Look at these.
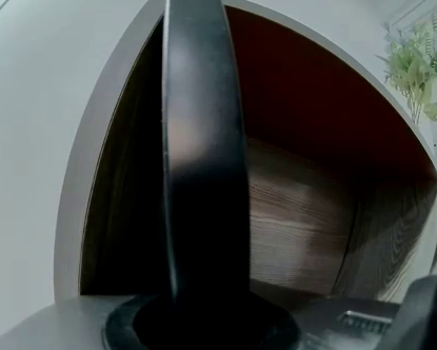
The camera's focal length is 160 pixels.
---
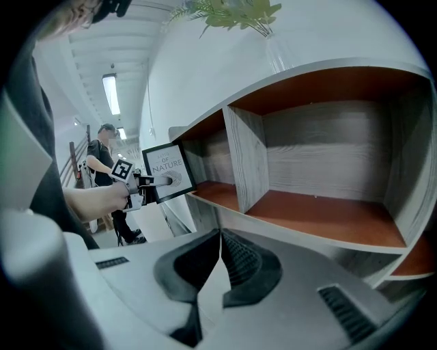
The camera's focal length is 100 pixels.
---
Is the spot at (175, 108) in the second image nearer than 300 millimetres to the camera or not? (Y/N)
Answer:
N
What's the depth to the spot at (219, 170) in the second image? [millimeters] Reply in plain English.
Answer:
Around 423 millimetres.
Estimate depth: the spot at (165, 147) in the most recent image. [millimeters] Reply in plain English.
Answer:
Looks like 357 millimetres.
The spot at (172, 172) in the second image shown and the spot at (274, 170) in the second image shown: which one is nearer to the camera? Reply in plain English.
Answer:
The spot at (274, 170) in the second image shown is closest.
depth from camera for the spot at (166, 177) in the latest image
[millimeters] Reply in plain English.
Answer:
Roughly 334 millimetres.
